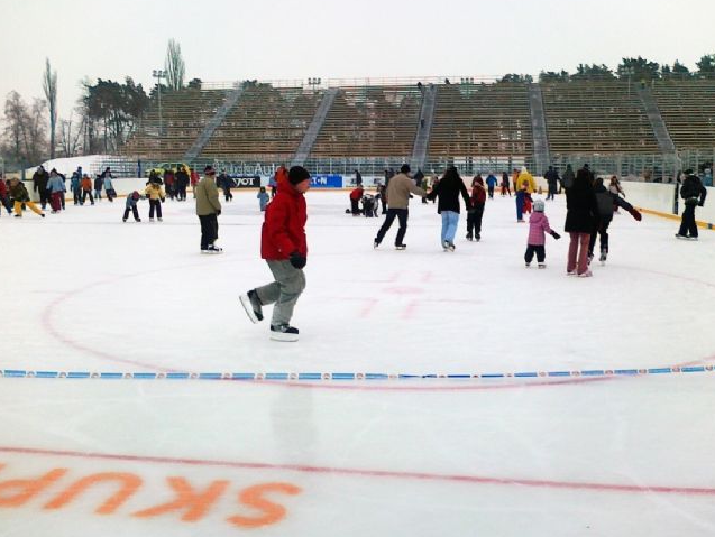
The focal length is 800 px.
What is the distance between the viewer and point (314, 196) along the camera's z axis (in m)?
35.9

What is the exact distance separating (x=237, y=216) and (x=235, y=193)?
1790cm

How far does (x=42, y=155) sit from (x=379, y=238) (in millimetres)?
69815

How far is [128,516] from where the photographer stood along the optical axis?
3.08 metres

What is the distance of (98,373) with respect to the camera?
17.0ft

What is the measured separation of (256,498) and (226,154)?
169 ft

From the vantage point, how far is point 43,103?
6440 centimetres

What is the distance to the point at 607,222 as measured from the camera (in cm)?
1107

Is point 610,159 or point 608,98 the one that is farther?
point 608,98

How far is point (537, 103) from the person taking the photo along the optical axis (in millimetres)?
58144

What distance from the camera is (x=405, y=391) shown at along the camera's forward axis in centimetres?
480

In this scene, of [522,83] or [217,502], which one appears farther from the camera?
[522,83]

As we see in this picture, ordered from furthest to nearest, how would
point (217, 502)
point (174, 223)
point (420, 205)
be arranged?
point (420, 205)
point (174, 223)
point (217, 502)

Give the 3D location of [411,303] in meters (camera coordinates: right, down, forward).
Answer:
(0.54, 0.35, 8.06)

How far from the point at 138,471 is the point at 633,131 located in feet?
175

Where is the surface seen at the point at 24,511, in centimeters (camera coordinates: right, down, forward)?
(-129, 94, 311)

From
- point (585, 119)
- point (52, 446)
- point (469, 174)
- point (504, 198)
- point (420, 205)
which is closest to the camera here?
point (52, 446)

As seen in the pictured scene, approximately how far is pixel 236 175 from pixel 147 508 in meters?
42.4

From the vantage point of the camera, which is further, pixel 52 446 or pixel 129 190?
pixel 129 190

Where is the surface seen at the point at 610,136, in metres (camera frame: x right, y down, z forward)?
(16.54, -8.68, 52.05)

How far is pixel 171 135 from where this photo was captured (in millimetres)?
58148

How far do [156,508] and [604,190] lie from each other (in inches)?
349

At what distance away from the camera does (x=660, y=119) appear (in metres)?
53.8
